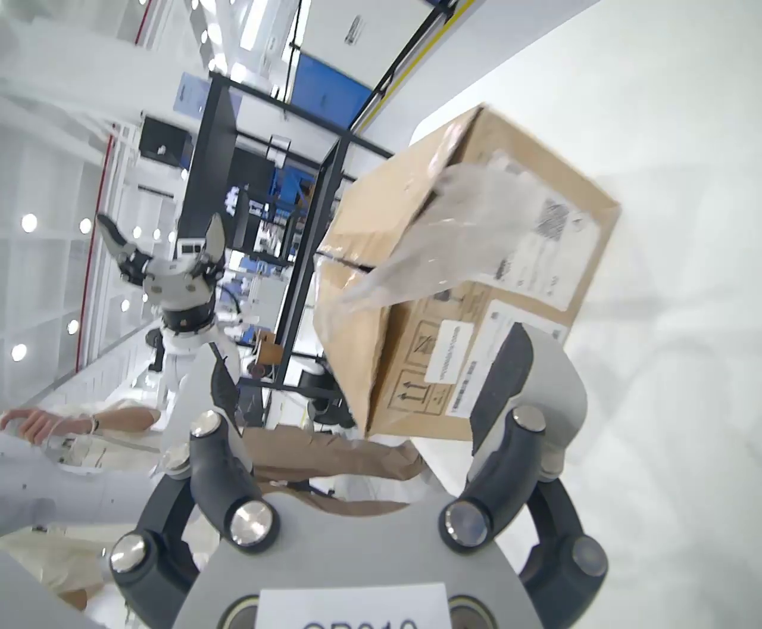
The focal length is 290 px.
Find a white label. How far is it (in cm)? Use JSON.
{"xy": [453, 337], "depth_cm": 21.3}
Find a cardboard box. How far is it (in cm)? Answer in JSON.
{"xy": [411, 366], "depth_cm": 20.9}
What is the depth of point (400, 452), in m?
1.082
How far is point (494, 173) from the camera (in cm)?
18.6
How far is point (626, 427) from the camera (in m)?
0.196
